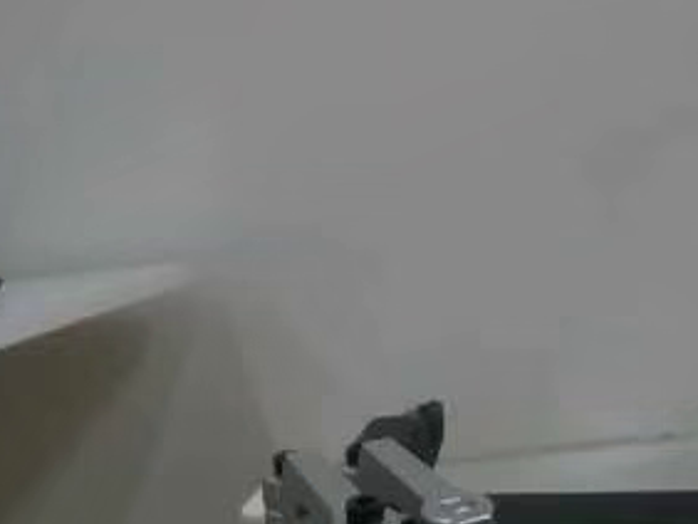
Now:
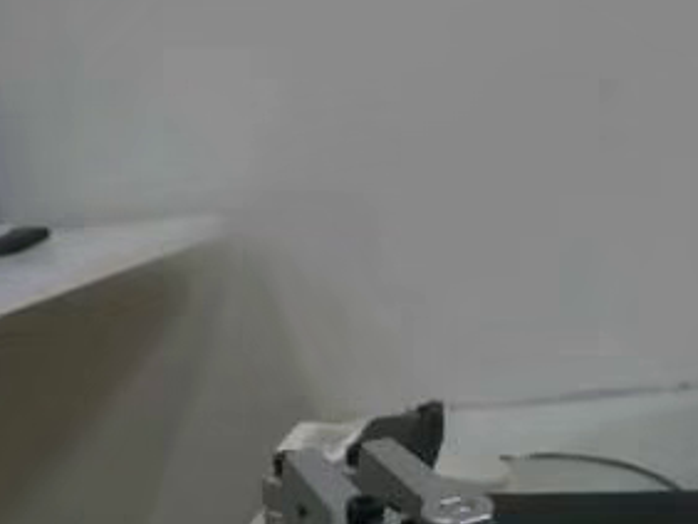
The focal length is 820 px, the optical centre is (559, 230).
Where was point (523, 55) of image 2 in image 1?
[498, 98]
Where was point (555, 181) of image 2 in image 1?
[531, 225]
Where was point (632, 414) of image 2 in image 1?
[613, 464]
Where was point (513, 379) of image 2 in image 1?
[489, 430]
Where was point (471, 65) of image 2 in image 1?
[445, 108]
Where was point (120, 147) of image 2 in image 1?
[79, 193]
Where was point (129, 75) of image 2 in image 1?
[92, 119]
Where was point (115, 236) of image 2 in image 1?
[72, 285]
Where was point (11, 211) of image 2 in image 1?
out of view
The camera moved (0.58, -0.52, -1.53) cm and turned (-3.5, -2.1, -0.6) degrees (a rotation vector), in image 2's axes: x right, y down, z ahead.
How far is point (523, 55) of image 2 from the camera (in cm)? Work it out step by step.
Same point in image 1: (498, 98)
Lens distortion: small
With the camera's turn undone = (498, 98) rotated by (3.5, 2.1, 0.6) degrees = (529, 46)
Shift in y = 46 - 55 = -9 px, too small to triangulate
Depth: about 71.5 cm
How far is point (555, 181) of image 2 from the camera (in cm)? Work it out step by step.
Same point in image 1: (531, 225)
Lens distortion: small
With the camera's turn undone = (531, 225) rotated by (3.5, 2.1, 0.6) degrees = (561, 175)
Shift in x = 561 - 555 = 6 px, too small to triangulate
Depth: about 73.5 cm
